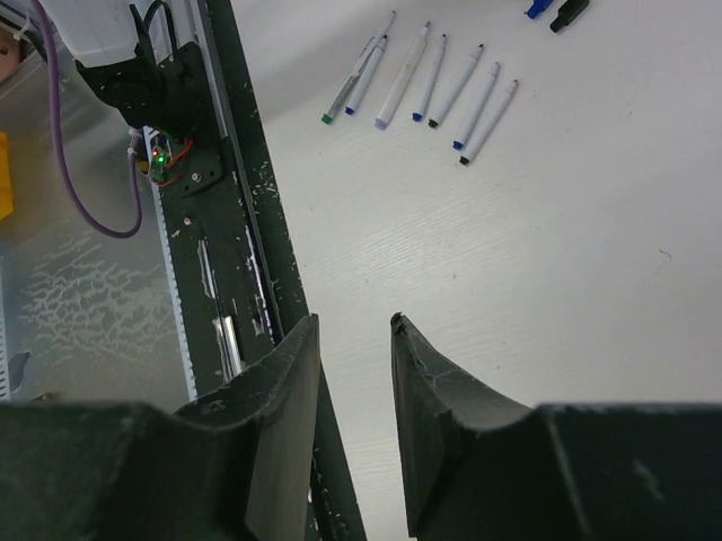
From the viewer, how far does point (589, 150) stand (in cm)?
35.5

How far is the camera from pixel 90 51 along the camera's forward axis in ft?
1.263

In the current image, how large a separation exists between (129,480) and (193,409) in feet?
0.138

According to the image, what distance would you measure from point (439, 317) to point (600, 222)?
151 millimetres

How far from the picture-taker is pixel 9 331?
650 millimetres

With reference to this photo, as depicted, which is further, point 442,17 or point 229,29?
point 229,29

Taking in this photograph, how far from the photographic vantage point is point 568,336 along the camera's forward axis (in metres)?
0.347

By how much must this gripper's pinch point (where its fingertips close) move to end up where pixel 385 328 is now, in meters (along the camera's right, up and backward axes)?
(0.025, -0.036, -0.262)

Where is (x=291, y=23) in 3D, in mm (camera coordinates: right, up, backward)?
(-79, 285, -500)

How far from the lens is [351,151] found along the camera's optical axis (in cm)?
44.8

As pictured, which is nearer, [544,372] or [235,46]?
[544,372]

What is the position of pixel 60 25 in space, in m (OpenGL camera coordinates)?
(-0.248, 0.204, -0.361)

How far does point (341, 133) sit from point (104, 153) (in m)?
0.371

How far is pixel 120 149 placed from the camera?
59.5cm

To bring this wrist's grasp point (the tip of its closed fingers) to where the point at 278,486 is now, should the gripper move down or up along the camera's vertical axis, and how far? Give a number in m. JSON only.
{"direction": "down", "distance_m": 0.017}

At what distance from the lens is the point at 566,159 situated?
14.25 inches

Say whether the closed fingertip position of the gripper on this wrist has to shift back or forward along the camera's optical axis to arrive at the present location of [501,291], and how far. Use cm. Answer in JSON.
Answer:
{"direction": "forward", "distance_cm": 22.2}

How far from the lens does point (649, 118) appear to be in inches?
13.41

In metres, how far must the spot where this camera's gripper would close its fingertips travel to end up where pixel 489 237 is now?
0.262

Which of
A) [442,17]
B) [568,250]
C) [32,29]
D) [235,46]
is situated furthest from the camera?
[32,29]

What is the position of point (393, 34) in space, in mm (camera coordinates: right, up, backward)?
(33, 241, -443)

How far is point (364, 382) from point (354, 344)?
3.7cm

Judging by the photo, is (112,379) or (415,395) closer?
(415,395)

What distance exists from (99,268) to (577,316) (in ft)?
1.876

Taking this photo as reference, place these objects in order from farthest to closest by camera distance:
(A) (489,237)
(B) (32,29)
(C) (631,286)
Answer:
(B) (32,29)
(A) (489,237)
(C) (631,286)

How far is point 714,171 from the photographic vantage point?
31.9 cm

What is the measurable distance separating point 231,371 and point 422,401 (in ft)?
1.409
